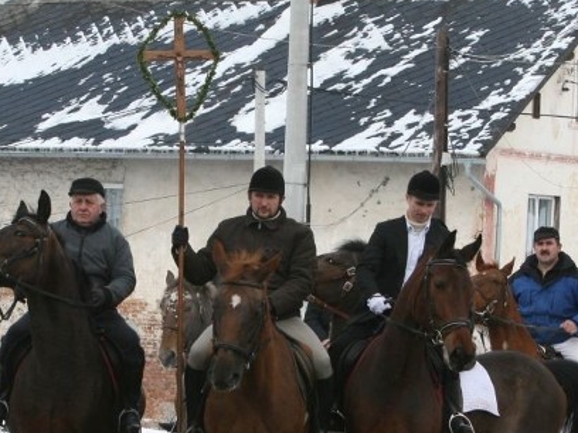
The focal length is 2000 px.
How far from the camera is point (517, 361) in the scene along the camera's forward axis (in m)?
13.6

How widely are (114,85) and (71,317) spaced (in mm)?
35340

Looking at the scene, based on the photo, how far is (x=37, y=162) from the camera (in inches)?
1797

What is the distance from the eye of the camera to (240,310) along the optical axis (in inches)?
423

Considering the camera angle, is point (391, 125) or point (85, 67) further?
point (85, 67)

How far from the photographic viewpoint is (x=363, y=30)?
45980 millimetres

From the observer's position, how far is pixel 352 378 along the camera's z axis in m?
12.0

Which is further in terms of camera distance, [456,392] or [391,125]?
[391,125]

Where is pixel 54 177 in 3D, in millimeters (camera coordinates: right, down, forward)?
(-5339, -888, 45334)

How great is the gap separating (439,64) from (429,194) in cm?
1963

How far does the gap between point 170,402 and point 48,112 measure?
7.32 m

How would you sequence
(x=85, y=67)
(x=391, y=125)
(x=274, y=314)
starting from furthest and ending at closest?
(x=85, y=67)
(x=391, y=125)
(x=274, y=314)

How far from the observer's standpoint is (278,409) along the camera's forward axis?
1125 centimetres

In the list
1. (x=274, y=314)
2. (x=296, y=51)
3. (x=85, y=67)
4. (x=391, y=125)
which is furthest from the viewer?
(x=85, y=67)

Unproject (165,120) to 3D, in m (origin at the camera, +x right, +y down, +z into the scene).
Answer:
(-2.75, -2.12, 44.17)

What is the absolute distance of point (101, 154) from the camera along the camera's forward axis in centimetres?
4378

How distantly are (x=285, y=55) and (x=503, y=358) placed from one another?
31645 mm

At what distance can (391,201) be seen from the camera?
41.5 metres

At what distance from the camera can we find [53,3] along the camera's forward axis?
5253 centimetres

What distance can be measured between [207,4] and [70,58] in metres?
3.80

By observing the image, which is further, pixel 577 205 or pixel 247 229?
pixel 577 205

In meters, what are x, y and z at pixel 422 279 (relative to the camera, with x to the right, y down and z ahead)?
(0.78, 0.37, 11.64)

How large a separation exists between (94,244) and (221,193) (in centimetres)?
3148
